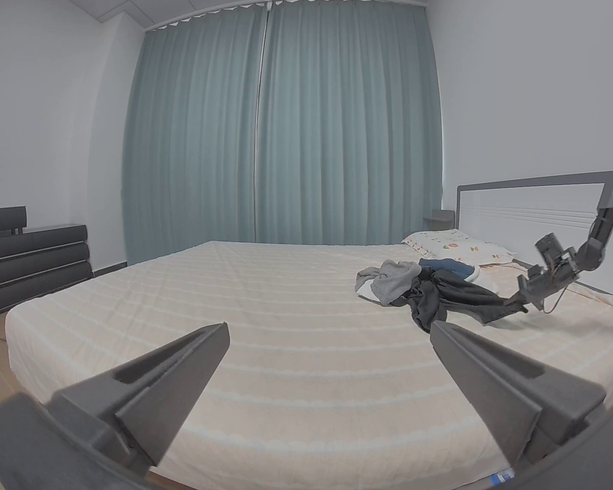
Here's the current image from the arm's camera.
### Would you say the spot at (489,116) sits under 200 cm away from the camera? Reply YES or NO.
YES

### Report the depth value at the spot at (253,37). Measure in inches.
approx. 63.7 in

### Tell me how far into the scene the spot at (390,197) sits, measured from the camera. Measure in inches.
approx. 71.8 in

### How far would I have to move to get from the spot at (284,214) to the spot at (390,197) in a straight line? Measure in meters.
approx. 0.945 m

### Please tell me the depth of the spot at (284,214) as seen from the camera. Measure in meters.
approx. 1.935 m

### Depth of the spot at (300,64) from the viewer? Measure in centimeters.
approx. 164.3 cm

